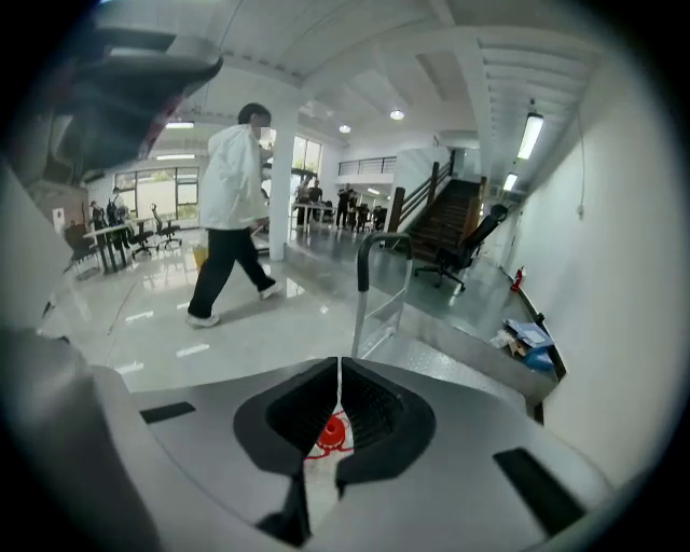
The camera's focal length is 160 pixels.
Operator: Depth check: is the spot at pixel x=336, y=139 in front of the spot at pixel x=419, y=330 from the camera's point of view?
Robot: no
Operator: What distance is the spot at pixel x=461, y=272 from the camera at? A rough figure will do. Answer in a sentence.
Robot: Its depth is about 2.5 metres.
Operator: How much distance lies between the spot at pixel x=336, y=139 and the spot at pixel x=419, y=330, point to point? A rough figure will do. Tell me briefly.
Robot: Around 8.7 metres, point to point.
Operator: Which one is deeper in the image, the spot at pixel x=491, y=291 or the spot at pixel x=204, y=279? Answer in a sentence.
Robot: The spot at pixel x=491, y=291 lies farther out.
